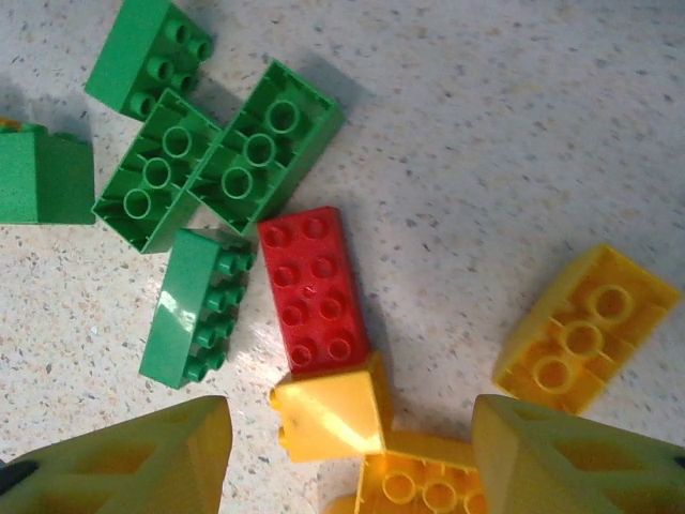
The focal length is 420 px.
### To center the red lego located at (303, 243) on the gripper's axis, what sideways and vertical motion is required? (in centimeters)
left: 1.8, then up: 0.4

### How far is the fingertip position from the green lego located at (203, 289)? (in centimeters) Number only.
9.4

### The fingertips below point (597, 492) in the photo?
no

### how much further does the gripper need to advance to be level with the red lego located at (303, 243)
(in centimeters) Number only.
8.6

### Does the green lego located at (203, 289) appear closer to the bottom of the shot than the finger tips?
no

